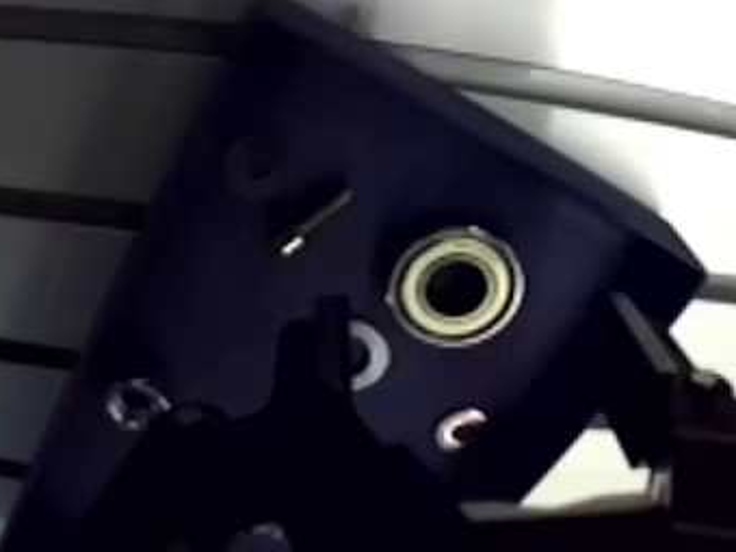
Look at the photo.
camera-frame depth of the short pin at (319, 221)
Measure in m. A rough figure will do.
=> 0.20
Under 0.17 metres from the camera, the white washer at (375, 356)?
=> nope
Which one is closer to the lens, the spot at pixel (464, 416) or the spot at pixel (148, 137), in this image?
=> spot at pixel (148, 137)
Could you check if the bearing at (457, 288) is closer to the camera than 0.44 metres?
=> yep
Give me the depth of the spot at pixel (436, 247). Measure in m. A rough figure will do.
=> 0.20
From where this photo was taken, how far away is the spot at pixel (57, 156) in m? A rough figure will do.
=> 0.20
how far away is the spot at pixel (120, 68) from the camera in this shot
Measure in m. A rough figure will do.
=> 0.19
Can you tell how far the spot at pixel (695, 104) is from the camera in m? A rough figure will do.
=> 0.21
